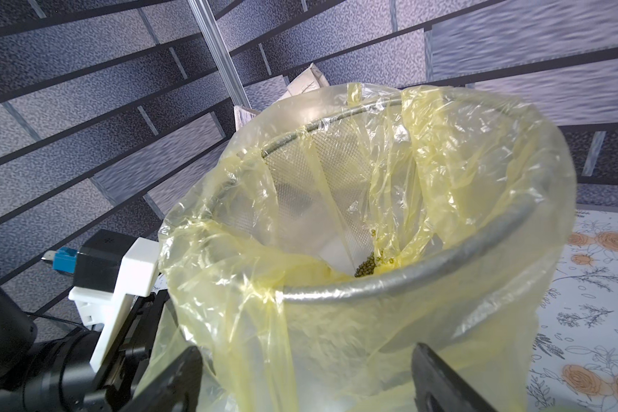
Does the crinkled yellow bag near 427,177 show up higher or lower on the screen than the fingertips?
Higher
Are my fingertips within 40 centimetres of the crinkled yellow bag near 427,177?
Yes
